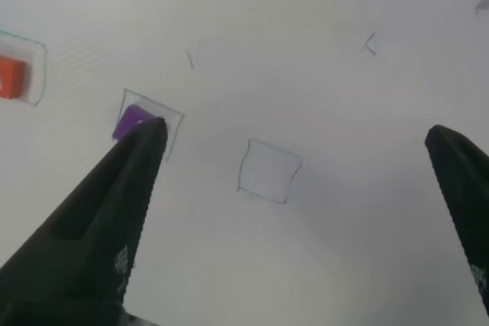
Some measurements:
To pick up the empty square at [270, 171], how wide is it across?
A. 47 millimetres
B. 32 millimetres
A.

